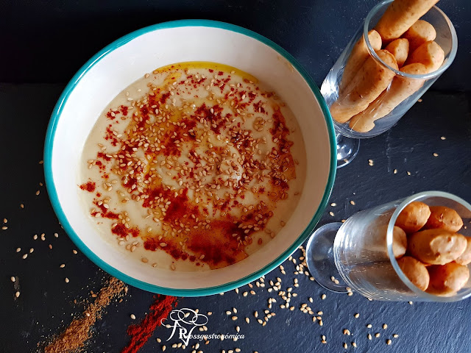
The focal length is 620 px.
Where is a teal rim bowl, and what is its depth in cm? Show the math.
Position in the image: (130, 278)
Endpoints: (44, 163), (335, 154)
Apparent size = √((335 − 44)² + (163 − 154)²) = 291 px
True size ≈ 15.7 cm
Depth = focal length × true size ÷ apparent size = 620 × 15.7 ÷ 291 = 33.5 cm
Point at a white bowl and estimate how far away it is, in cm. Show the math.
Position in the image: (143, 62)
Endpoints: (44, 154), (333, 130)
Apparent size = √((333 − 44)² + (154 − 130)²) = 290 px
True size ≈ 16.3 cm
Depth = focal length × true size ÷ apparent size = 620 × 16.3 ÷ 290 = 34.8 cm
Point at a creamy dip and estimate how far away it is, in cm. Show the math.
Position in the image: (192, 168)
Endpoints: (84, 201), (300, 134)
Apparent size = √((300 − 84)² + (201 − 134)²) = 226 px
True size ≈ 13.3 cm
Depth = focal length × true size ÷ apparent size = 620 × 13.3 ÷ 226 = 36.5 cm
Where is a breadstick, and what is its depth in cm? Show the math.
Position in the image: (389, 98)
Endpoints: (355, 130), (423, 65)
Apparent size = √((423 − 355)² + (130 − 65)²) = 94 px
True size ≈ 4.8 cm
Depth = focal length × true size ÷ apparent size = 620 × 4.8 ÷ 94 = 31.7 cm
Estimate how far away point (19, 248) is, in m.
0.37
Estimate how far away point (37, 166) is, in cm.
37.9
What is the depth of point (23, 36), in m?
0.36
